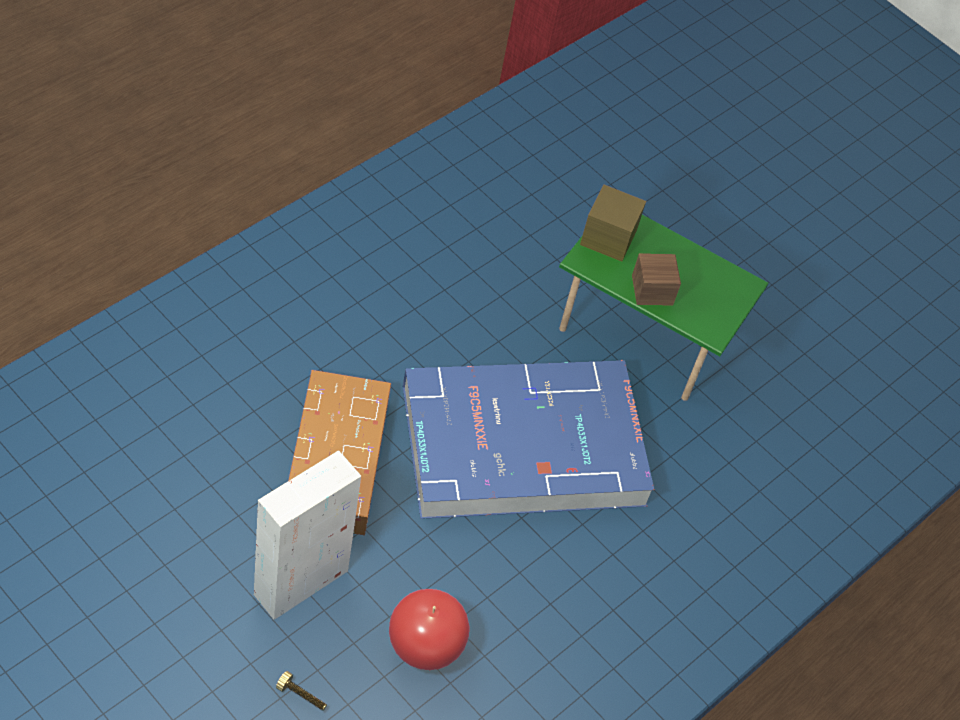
The segment joining the box at column 305, row 534 and the book at column 525, row 439 has a length of 0.3 meters.
Relative to the camera, the block at column 612, row 222 sits at a depth of 1.8 meters.
The z-distance from the camera to the box at column 305, row 534 is 1.5 meters.
